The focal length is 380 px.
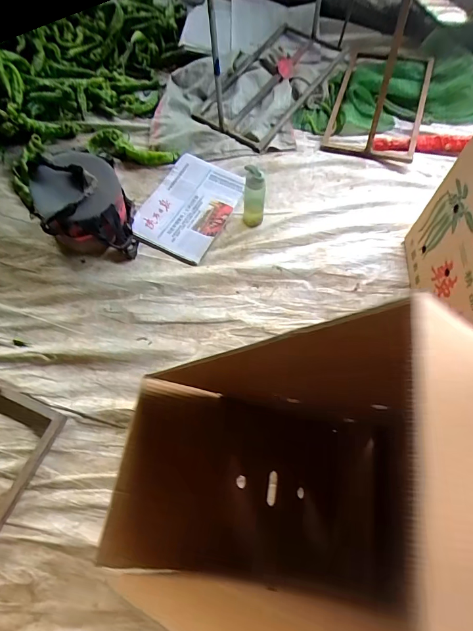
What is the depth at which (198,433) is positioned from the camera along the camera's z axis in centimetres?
78.5

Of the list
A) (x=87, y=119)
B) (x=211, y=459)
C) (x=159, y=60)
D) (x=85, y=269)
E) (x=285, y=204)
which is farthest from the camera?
(x=159, y=60)

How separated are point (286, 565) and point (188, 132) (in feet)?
4.591

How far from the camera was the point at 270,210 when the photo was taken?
4.460ft

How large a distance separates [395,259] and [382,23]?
45.33 inches

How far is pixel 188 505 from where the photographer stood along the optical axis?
0.740 meters

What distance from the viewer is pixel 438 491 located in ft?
1.317

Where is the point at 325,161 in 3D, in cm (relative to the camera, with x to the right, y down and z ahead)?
(33.3, -57.6, 143.7)

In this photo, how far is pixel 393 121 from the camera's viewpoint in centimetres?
152.6

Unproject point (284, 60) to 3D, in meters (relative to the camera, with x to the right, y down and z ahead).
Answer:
(0.203, -1.085, 1.635)

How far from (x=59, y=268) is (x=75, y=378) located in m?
0.368

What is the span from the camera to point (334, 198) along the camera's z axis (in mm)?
1383

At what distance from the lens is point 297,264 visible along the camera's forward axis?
1244mm

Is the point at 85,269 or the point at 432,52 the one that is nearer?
the point at 85,269

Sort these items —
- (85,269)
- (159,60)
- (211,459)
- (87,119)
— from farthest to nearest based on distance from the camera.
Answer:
(159,60) > (87,119) > (85,269) > (211,459)

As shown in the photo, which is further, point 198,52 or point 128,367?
point 198,52

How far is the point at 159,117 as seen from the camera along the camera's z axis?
1.509m

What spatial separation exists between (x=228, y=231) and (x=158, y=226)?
24.2cm

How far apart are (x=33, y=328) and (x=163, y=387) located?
61.6 cm

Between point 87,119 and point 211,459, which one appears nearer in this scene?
point 211,459

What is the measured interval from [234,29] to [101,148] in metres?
0.783

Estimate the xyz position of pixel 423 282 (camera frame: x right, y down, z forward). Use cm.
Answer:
(55.4, -9.8, 114.0)

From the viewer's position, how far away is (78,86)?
150.1 cm
